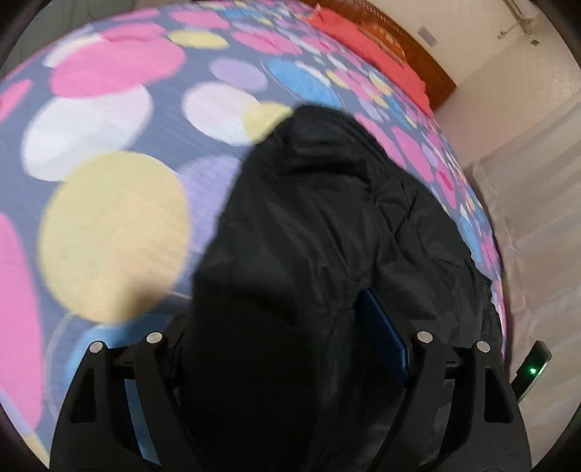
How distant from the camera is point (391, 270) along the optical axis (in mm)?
130

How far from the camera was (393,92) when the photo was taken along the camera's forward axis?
0.739m

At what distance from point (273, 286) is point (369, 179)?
112 millimetres

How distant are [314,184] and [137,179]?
11.8 centimetres

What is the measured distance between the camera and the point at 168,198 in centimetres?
12.2

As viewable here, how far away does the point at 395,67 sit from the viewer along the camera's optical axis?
907 mm

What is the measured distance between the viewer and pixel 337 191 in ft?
0.482

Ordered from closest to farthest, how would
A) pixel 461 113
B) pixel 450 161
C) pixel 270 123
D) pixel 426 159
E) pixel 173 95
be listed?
pixel 173 95 < pixel 270 123 < pixel 426 159 < pixel 450 161 < pixel 461 113

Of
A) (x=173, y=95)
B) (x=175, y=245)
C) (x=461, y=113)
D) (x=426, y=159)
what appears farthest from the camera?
(x=461, y=113)

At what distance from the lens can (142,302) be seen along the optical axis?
3.70 inches

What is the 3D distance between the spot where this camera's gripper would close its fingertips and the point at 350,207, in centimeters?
6.7

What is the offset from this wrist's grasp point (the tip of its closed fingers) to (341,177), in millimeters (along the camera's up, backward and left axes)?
(77, -25, -36)

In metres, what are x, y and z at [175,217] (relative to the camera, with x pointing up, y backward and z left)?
(0.011, -0.121, 0.070)

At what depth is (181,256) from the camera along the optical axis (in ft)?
0.379

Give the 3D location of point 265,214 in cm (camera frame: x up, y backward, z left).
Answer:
(1.2, -12.4, 1.5)

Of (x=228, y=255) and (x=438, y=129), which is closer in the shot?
(x=228, y=255)

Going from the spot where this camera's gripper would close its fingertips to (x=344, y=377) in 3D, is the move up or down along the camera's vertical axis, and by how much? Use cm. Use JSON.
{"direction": "down", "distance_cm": 4.2}

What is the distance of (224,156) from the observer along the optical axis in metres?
0.156

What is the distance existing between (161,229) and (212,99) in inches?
5.50

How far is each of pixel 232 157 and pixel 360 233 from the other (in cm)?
10.9

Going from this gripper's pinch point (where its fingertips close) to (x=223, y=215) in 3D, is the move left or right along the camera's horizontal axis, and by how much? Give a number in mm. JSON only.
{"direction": "left", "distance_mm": 40}

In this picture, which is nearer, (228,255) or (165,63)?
(228,255)

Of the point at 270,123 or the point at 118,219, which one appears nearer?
the point at 118,219

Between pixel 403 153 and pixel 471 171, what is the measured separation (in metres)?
0.893

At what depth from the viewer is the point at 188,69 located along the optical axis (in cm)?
17.5

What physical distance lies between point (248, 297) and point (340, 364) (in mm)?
62

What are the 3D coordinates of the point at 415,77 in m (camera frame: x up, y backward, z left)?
(1.023, -1.006, -0.794)
